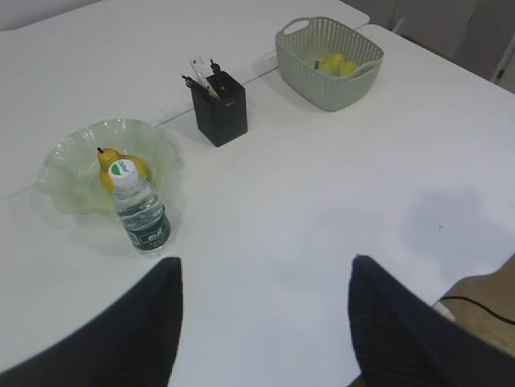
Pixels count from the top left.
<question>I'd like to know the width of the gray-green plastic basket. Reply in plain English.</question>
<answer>Around 22 centimeters, I'd say.</answer>
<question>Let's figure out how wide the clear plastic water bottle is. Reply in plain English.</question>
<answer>Looks like 6 centimeters.</answer>
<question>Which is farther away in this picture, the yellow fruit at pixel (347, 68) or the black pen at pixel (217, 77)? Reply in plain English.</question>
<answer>It's the yellow fruit.</answer>
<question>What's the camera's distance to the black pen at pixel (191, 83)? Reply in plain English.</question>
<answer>About 71 centimeters from the camera.</answer>
